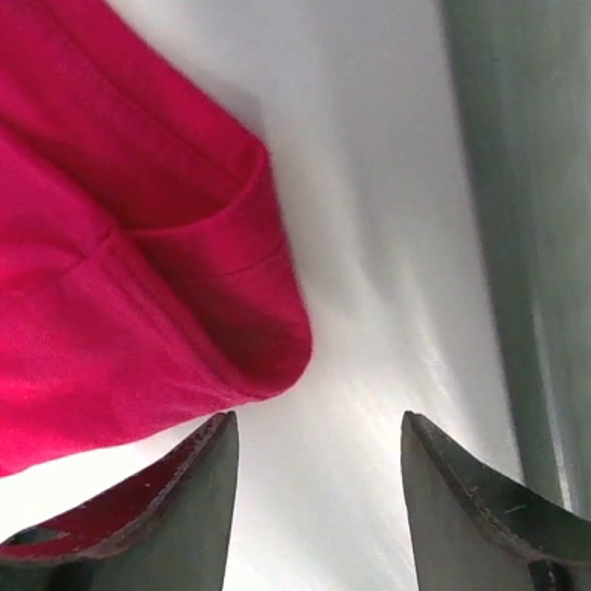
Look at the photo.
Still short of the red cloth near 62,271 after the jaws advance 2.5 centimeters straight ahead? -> Yep.
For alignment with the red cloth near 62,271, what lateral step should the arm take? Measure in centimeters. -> Something like 7.6 centimeters left.
